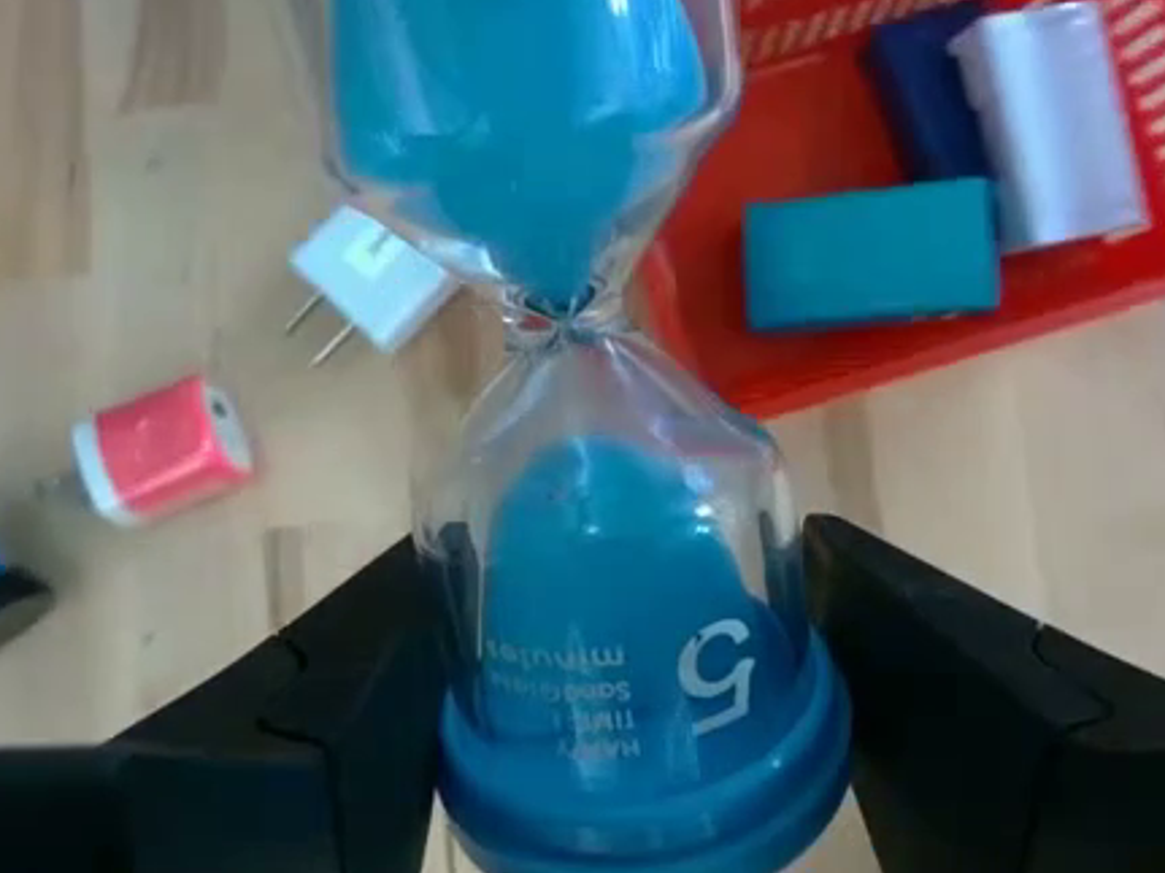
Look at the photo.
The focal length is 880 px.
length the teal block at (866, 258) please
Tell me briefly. 6cm end to end.
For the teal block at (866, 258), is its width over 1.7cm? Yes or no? Yes.
